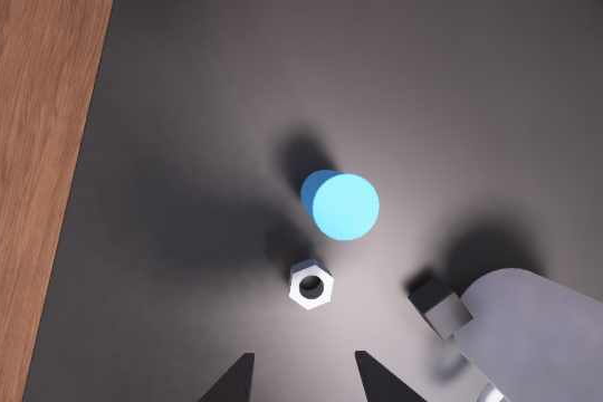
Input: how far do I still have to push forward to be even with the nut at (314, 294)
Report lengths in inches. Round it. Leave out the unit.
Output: 2
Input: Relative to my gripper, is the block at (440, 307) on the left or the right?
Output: right
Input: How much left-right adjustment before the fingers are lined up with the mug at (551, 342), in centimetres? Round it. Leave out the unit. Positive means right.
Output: 12
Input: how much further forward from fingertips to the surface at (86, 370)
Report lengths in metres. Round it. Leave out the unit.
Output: 0.04
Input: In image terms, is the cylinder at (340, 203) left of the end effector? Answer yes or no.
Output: no
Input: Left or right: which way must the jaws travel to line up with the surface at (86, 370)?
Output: left
